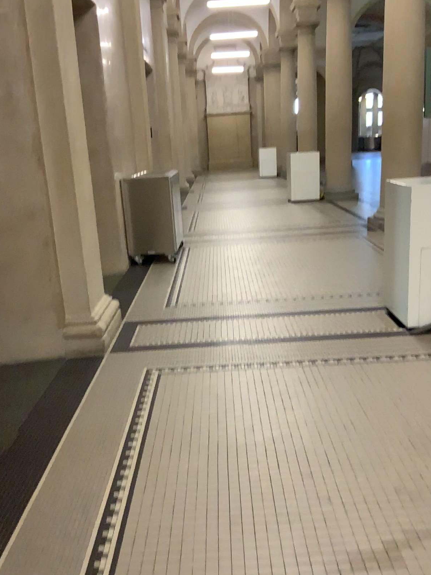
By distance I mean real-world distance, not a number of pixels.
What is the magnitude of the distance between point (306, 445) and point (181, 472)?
0.58 metres

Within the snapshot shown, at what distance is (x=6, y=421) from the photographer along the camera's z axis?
306 cm

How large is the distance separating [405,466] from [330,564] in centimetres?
68

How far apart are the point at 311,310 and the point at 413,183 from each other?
4.25 feet

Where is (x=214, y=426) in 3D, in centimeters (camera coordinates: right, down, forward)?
(-1, 69, 285)

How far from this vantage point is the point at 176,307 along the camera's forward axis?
16.0ft

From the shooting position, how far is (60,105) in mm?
3651

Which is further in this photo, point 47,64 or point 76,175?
point 76,175

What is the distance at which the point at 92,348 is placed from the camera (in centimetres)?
403

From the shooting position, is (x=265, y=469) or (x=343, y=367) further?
(x=343, y=367)

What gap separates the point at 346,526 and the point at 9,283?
2.61 metres

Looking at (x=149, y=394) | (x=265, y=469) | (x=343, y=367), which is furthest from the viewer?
(x=343, y=367)

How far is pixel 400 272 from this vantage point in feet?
13.4

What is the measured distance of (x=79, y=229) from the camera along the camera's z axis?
3.89 metres

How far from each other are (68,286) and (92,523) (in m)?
2.07

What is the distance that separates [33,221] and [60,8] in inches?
51.6

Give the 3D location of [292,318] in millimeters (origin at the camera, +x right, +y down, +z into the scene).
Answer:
(595, 241, 4452)

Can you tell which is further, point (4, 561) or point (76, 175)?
point (76, 175)

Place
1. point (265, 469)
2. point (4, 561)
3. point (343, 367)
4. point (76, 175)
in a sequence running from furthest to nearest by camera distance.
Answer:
point (76, 175)
point (343, 367)
point (265, 469)
point (4, 561)

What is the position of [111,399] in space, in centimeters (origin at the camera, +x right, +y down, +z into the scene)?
(-58, 63, 323)

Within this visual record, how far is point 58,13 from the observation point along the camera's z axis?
139 inches

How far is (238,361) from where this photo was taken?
3.69 metres

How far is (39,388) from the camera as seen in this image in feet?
11.3
